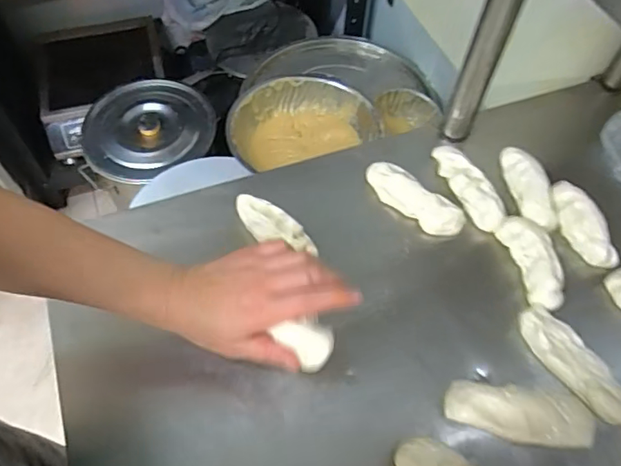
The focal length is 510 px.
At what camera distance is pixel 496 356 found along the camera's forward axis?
50.8 centimetres

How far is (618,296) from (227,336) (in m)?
0.41

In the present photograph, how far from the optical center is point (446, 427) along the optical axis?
466mm

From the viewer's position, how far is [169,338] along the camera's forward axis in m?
0.61

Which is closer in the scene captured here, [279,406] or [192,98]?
[279,406]

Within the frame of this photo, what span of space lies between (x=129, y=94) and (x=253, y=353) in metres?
1.09

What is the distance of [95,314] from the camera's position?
0.58 meters

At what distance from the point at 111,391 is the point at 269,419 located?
0.726ft

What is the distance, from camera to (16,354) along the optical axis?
4.540ft

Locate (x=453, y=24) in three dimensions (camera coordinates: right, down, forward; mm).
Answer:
(350, -512, 1242)

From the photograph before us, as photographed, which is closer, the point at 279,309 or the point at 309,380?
the point at 279,309

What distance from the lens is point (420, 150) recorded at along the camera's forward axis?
2.097 feet

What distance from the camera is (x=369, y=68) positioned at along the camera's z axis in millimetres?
1264

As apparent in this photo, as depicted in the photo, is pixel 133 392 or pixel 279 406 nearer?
pixel 279 406

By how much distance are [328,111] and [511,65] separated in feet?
1.40

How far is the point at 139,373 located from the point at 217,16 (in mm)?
1231

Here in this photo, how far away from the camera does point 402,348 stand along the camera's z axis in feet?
1.69

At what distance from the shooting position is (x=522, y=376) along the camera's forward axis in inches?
19.51

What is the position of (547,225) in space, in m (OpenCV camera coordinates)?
(0.267, -0.008, 0.573)

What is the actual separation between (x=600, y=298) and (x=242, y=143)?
31.10 inches

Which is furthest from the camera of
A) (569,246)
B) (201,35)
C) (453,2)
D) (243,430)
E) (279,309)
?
(201,35)

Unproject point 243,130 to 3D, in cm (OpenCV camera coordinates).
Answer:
(-14.7, -22.6, 112.2)

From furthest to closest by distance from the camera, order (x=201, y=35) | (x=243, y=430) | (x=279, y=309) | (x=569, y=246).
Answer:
(x=201, y=35)
(x=569, y=246)
(x=243, y=430)
(x=279, y=309)
